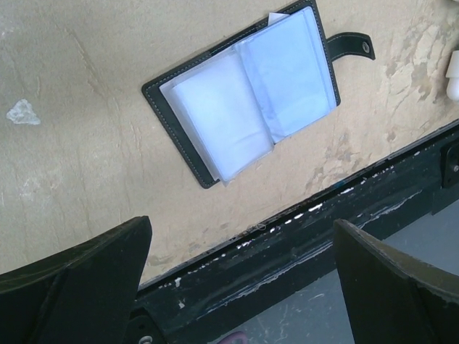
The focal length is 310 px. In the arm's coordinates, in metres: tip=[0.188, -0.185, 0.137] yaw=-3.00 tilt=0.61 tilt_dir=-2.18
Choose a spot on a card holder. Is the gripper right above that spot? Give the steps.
Card holder: at (251, 69)
Going straight down, the gripper lands at: (178, 146)
Offset right in the picture ≈ 0.062 m
Offset up in the picture ≈ 0.059 m
Picture right, in the arm's axes = (cos(yaw), sin(yaw)) = (cos(-3.00), sin(-3.00)) = (-0.990, -0.141)
Picture up, in the arm's axes = (-sin(yaw), cos(yaw)) = (0.141, -0.990)
Move = offset right · picture right + offset up · picture up = 0.062 · (-0.990, -0.141) + 0.059 · (0.141, -0.990) = (-0.053, -0.067) m
New position = tip + move = (0.188, -0.185) + (-0.053, -0.067) = (0.135, -0.252) m
Length of the move = √((-0.053)² + (-0.067)²) = 0.085 m
Lined up (within 0.02 m)? 0.085 ≥ 0.02, so no
